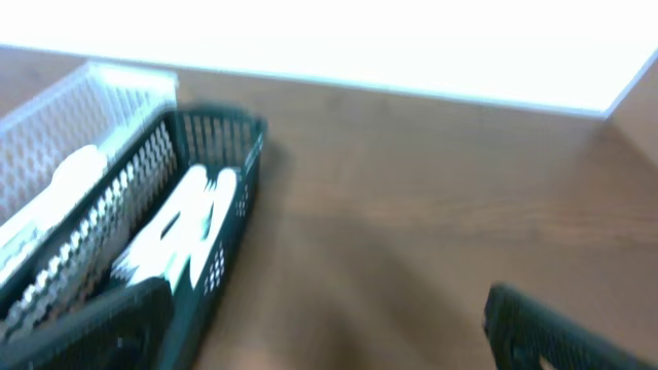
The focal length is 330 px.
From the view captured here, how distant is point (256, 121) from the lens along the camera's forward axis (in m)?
0.391

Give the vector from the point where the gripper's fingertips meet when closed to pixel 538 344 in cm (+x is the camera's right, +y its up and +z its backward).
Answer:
(4.7, -0.1, 2.1)

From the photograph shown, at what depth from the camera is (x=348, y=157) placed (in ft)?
1.595

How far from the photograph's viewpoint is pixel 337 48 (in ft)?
1.986

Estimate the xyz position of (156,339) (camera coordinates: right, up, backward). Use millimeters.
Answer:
(-46, -42, -90)

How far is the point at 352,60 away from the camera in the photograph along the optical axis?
618 millimetres

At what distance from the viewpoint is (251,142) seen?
1.338ft

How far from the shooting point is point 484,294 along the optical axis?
1.136ft

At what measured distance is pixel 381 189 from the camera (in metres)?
0.444

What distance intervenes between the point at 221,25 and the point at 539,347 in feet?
2.124

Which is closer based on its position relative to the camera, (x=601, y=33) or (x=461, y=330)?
(x=461, y=330)

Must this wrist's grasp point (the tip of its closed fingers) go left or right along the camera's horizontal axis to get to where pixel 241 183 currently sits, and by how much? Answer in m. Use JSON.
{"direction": "left", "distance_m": 0.079}

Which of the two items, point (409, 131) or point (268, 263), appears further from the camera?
point (409, 131)

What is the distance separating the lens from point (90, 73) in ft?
1.374

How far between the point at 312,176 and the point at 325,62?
279mm

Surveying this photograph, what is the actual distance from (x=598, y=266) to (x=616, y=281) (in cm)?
2.0

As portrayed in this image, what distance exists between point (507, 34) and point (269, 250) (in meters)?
0.542

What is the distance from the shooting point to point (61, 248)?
25.3 cm

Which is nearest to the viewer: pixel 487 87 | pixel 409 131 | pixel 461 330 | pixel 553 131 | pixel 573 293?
pixel 461 330

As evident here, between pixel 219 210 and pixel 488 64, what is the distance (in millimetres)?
541

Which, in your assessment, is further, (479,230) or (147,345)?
(479,230)

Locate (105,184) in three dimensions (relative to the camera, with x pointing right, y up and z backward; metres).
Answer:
(-0.197, -0.001, -0.297)

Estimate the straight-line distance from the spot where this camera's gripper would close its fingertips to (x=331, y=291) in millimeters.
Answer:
249

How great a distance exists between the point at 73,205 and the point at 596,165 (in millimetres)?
692

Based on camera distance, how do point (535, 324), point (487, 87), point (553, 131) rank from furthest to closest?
point (487, 87) → point (553, 131) → point (535, 324)

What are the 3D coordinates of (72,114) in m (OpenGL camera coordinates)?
(-0.309, 0.084, -0.402)

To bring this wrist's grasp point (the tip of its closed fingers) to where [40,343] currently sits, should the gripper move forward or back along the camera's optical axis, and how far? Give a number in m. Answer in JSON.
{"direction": "back", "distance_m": 0.036}
